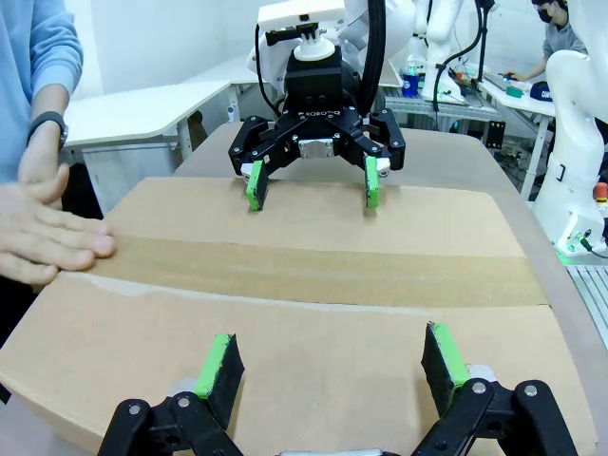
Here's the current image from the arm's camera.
Depth-wise, of the surface at column 470, row 85 and the surface at column 394, row 86, the nearer is the surface at column 394, row 86.
The depth of the surface at column 125, row 390 is 0.147 meters.
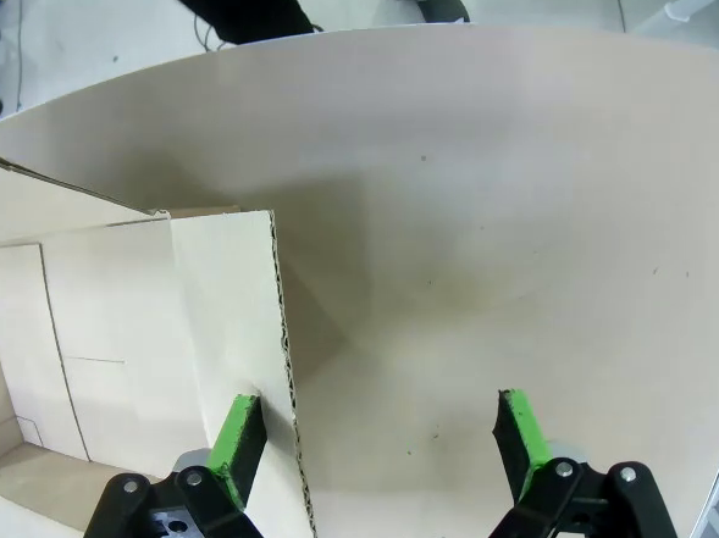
The depth of the surface at column 615, row 282 is 0.263 meters.
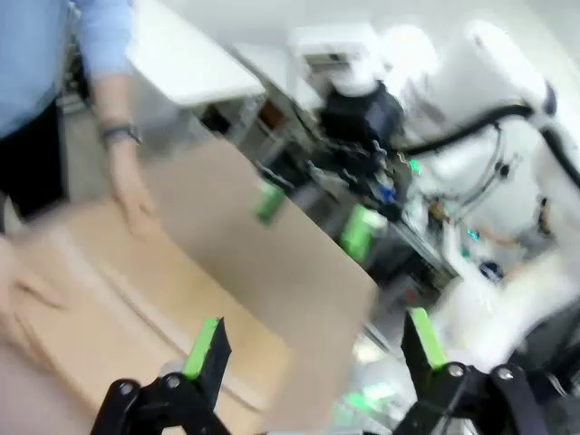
The depth of the surface at column 370, row 413 is 0.761 meters.
